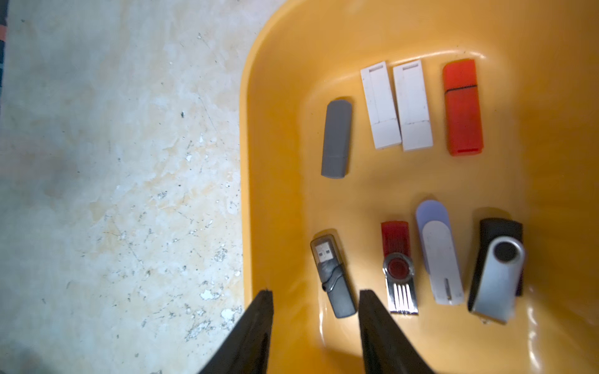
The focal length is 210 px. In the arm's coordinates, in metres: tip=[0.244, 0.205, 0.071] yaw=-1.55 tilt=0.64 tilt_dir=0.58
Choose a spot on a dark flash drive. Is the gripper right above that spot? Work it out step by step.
Dark flash drive: at (333, 275)
Where the gripper would land: (338, 264)
Offset right in the image ≈ -0.003 m
Offset up in the image ≈ -0.007 m
Image right, in the arm's axes = (cos(yaw), sin(yaw)) = (cos(-1.55), sin(-1.55)) = (0.021, -1.000)
Image up, in the arm's axes = (-sin(yaw), cos(yaw)) = (1.000, 0.021)
Move = offset right × image right + offset up × image up = -0.003 × (0.021, -1.000) + (-0.007) × (1.000, 0.021) = (-0.007, 0.003) m
Goal = tip + move = (0.244, 0.205) + (-0.007, 0.003) = (0.237, 0.208) m
Length of the move = √((-0.007)² + 0.003²) = 0.008 m
Lined up (within 0.02 m)? 0.008 < 0.02, so yes
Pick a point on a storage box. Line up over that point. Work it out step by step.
Storage box: at (255, 162)
Where the gripper would land: (338, 264)
Offset right in the image ≈ -0.037 m
Offset up in the image ≈ 0.063 m
Image right, in the arm's axes = (cos(yaw), sin(yaw)) = (cos(-1.55), sin(-1.55)) = (0.021, -1.000)
Image up, in the arm's axes = (-sin(yaw), cos(yaw)) = (1.000, 0.021)
Move = offset right × image right + offset up × image up = -0.037 × (0.021, -1.000) + 0.063 × (1.000, 0.021) = (0.062, 0.038) m
Goal = tip + move = (0.244, 0.205) + (0.062, 0.038) = (0.306, 0.243) m
Length of the move = √(0.062² + 0.038²) = 0.073 m
Already lined up (within 0.02 m)? 0.073 ≥ 0.02, so no
